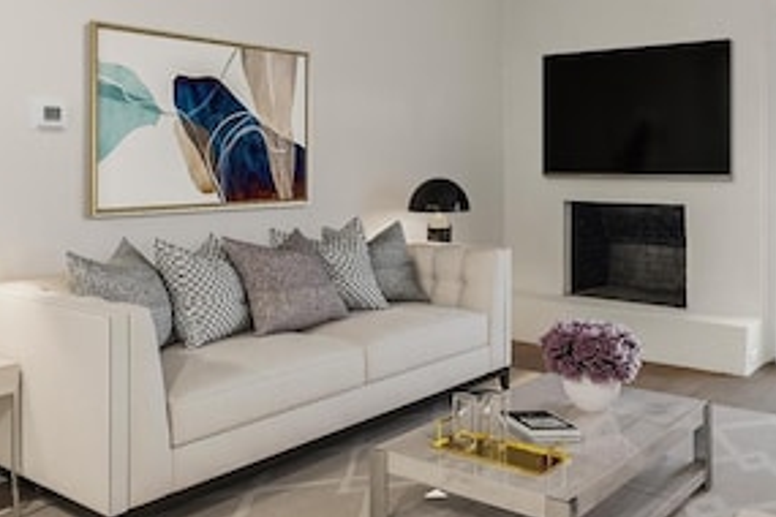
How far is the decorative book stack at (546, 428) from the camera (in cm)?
273.6
